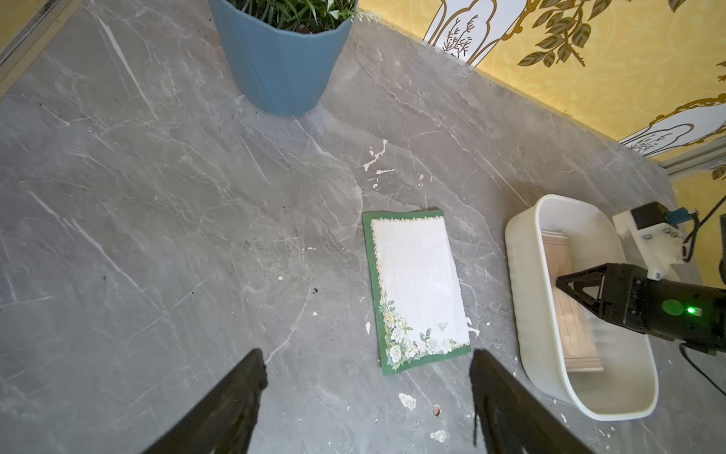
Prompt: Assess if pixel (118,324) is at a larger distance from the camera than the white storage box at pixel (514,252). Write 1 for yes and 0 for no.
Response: 0

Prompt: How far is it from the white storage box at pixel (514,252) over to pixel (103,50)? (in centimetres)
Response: 53.0

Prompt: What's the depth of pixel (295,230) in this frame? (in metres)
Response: 0.277

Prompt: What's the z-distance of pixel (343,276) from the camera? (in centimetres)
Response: 27.9

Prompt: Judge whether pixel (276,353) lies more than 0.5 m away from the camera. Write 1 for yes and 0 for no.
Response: 0

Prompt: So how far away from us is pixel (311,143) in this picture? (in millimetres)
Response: 315

